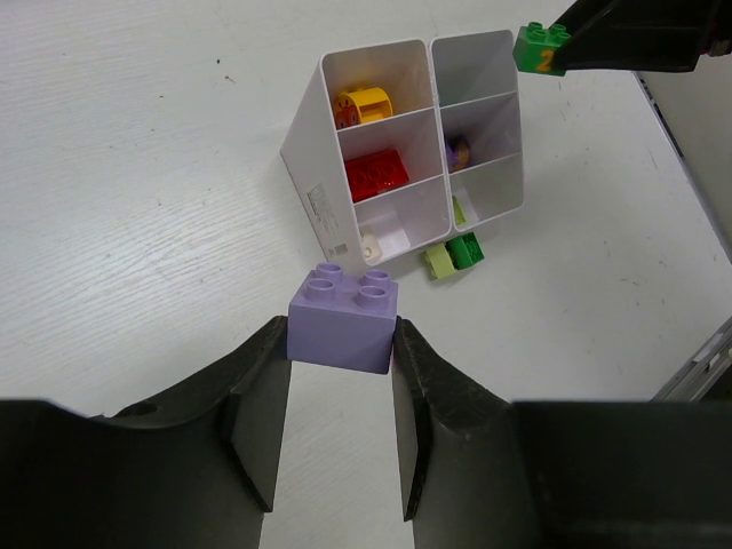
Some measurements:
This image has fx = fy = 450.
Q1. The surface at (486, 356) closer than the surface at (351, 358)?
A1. no

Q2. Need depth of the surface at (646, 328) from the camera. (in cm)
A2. 57.7

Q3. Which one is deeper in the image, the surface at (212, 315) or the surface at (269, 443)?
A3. surface at (212, 315)

